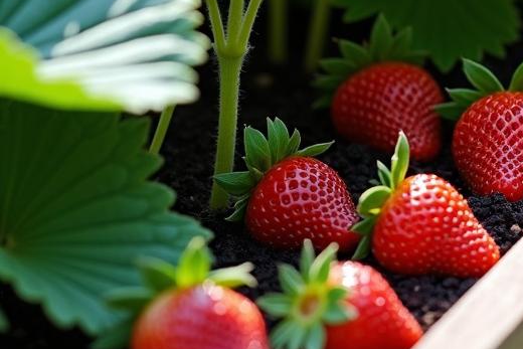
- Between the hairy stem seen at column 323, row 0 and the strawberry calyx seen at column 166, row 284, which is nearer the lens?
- The strawberry calyx.
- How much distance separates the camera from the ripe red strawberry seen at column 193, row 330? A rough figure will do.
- 58 centimeters.
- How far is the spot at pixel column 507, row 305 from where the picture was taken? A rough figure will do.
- 60 centimeters.
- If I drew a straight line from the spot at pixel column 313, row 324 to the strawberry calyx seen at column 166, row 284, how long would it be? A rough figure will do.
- 3 centimeters.
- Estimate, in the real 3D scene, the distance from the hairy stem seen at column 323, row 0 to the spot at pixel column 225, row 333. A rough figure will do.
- 19 centimeters.
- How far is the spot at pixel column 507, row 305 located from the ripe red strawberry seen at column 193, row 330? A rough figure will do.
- 7 centimeters.
